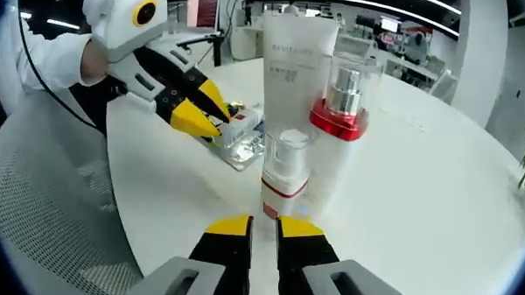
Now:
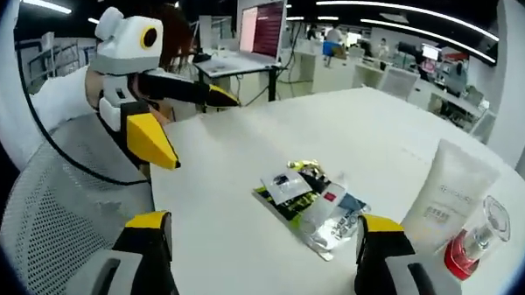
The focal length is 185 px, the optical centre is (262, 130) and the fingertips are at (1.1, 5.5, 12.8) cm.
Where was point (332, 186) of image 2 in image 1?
[245, 111]
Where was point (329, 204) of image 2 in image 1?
[238, 122]
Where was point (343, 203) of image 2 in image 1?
[258, 127]
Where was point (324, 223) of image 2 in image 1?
[238, 142]
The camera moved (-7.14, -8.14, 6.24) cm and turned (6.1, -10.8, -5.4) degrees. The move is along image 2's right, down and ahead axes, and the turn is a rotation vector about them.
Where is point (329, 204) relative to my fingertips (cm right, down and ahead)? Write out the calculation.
Match in image 1: (238, 122)
Lens distortion: too large to triangulate
Depth by eye ≈ 22.0 cm
Right of the camera ≈ 8.9 cm
Down from the camera ≈ 9.9 cm
Offset = (right, down, depth) − fingertips = (8.9, 9.9, 22.0) − (1.1, 5.5, 12.8) = (7.8, 4.4, 9.2) cm
Would closing now pinch that exact spot? no
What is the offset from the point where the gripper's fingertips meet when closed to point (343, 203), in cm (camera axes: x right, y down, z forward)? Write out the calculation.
Match in image 1: (258, 127)
Lens distortion: too large to triangulate
Depth by eye ≈ 25.3 cm
Right of the camera ≈ 12.6 cm
Down from the camera ≈ 11.5 cm
Offset = (right, down, depth) − fingertips = (12.6, 11.5, 25.3) − (1.1, 5.5, 12.8) = (11.5, 6.0, 12.5) cm
Would closing now pinch that exact spot? no
